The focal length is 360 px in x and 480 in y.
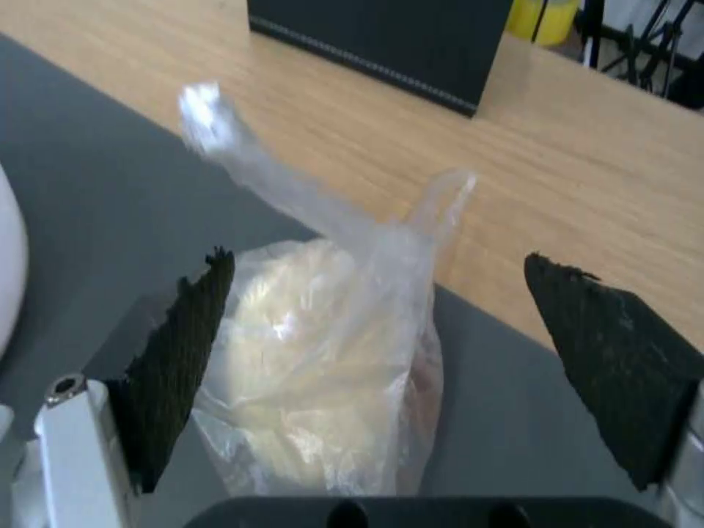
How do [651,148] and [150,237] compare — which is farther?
[651,148]

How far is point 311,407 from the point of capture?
0.538 feet

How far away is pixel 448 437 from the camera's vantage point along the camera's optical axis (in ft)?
0.542

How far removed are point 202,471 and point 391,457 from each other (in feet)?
0.262

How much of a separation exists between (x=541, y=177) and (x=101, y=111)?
304 millimetres

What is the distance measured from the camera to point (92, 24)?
273 millimetres

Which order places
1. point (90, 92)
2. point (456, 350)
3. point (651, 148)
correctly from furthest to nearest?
point (651, 148)
point (90, 92)
point (456, 350)

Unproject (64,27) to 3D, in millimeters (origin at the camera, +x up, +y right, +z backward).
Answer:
(133, -217, -267)

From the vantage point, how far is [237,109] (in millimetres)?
254

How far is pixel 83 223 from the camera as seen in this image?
19.2cm

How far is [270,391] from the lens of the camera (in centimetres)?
16.5

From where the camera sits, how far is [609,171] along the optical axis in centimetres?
27.3

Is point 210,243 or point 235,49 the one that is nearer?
point 210,243

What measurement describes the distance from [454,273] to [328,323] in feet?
0.261

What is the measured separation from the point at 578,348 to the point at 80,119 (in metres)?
0.281

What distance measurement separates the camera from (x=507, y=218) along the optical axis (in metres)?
0.236

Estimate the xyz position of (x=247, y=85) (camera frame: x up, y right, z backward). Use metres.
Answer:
(0.100, -0.079, -0.268)
